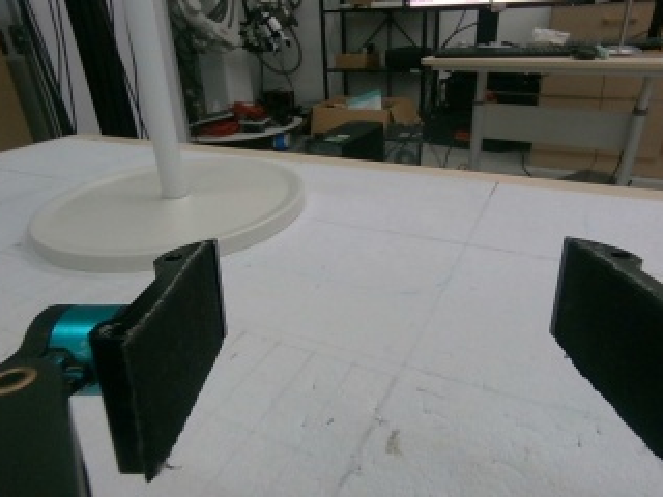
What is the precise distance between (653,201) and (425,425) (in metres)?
0.29

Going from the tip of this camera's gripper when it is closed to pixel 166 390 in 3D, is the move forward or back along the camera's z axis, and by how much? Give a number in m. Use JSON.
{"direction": "back", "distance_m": 0.036}

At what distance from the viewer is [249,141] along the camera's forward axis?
2893 millimetres

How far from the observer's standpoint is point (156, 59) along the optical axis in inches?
12.72

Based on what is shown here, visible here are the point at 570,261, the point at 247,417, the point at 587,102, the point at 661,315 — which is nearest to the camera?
the point at 661,315

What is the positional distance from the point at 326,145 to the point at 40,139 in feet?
4.24

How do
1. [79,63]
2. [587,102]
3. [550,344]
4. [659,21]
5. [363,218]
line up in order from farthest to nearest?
[587,102] > [659,21] > [79,63] > [363,218] > [550,344]

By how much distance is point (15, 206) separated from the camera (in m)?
0.40

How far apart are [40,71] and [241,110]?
5.829 feet

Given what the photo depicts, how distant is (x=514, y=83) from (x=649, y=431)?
2.69 m

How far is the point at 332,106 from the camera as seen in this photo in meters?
2.73

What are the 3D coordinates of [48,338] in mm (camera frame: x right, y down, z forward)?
(-45, 14, 73)

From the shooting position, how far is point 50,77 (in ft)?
4.14

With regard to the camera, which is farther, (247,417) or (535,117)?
(535,117)

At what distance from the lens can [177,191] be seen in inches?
14.23

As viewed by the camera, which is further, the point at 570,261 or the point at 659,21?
the point at 659,21

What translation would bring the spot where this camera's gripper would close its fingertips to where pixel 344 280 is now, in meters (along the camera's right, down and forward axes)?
(-0.004, 0.012, 0.147)

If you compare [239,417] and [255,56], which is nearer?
[239,417]

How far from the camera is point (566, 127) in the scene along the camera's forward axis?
1.71 meters

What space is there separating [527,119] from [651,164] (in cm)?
82.0

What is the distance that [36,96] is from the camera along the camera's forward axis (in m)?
1.94

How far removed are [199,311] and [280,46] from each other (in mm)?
3153

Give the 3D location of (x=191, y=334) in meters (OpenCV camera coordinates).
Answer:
(-0.027, 0.017, 0.088)

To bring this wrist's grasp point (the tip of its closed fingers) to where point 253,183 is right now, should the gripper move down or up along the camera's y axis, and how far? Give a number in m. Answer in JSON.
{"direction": "up", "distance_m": 0.062}

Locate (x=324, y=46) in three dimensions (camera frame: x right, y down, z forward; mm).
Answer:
(-47, -1393, 3099)

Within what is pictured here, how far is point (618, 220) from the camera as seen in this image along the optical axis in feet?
1.02

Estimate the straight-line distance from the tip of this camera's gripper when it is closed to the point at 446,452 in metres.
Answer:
0.08
